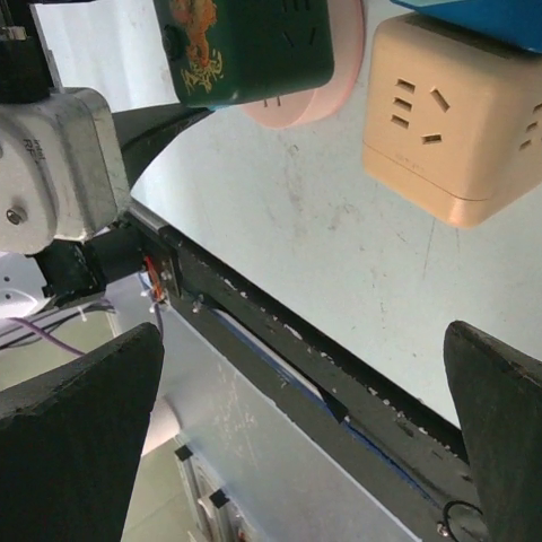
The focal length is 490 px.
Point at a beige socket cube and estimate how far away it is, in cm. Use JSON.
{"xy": [473, 101], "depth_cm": 14.4}
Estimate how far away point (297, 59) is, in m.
0.215
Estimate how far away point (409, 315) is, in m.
0.301
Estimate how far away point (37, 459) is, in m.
0.082
